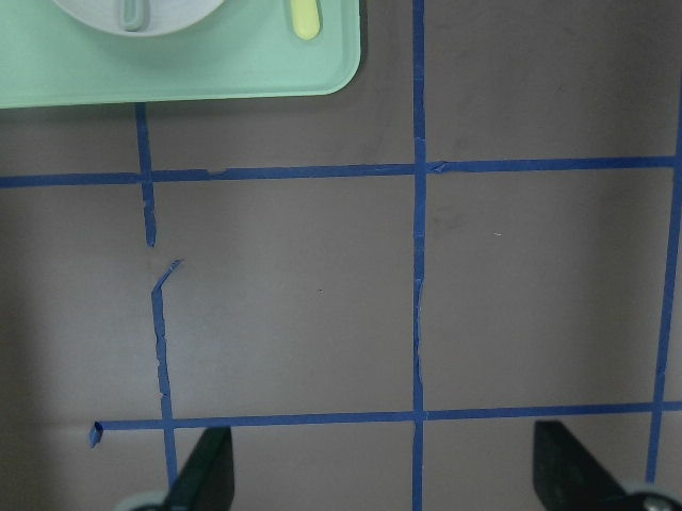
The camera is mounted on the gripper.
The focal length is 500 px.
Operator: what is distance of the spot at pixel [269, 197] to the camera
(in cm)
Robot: 45.0
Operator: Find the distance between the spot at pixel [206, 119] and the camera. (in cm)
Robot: 43.7
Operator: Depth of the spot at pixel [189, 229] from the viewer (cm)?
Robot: 45.4
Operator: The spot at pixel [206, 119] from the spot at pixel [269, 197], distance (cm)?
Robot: 8.7
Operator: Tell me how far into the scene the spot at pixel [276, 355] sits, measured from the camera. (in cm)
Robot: 47.8
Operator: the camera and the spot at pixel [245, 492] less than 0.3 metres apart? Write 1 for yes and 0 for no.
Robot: 0
